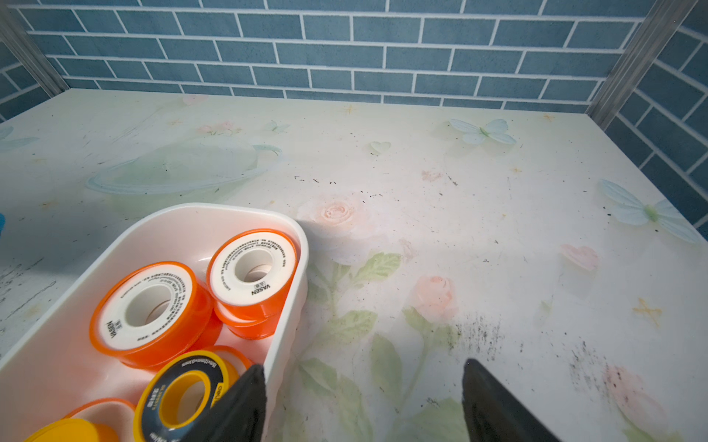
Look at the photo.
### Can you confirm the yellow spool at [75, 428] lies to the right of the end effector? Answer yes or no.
No

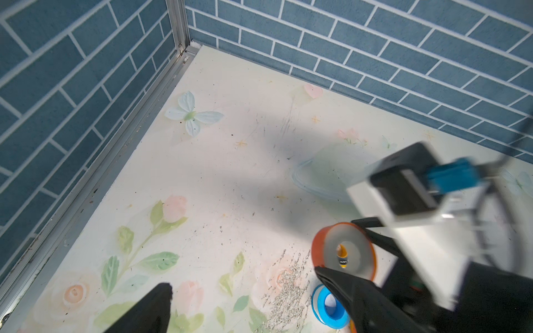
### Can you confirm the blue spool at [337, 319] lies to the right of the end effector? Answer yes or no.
Yes

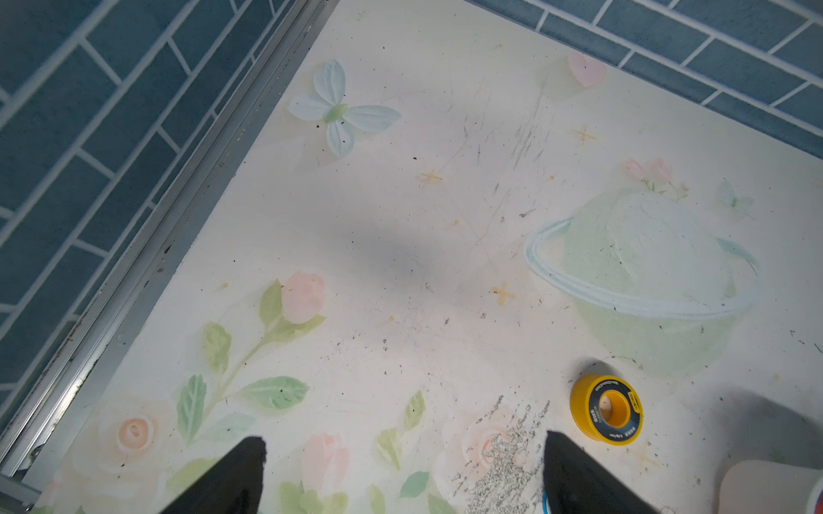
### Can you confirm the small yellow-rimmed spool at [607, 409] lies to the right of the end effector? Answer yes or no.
Yes

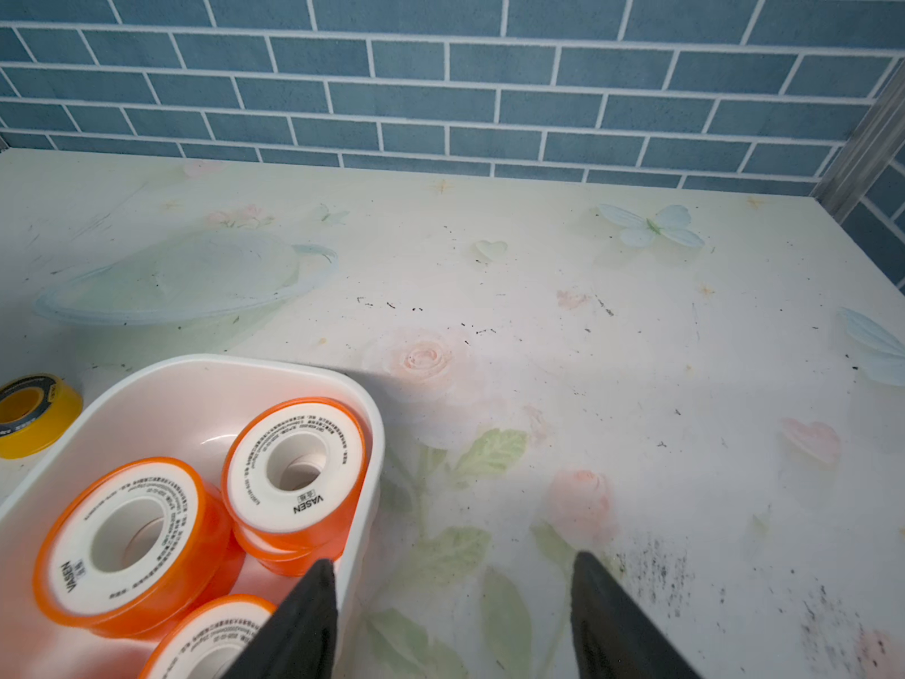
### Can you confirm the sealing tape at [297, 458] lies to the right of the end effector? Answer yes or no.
No

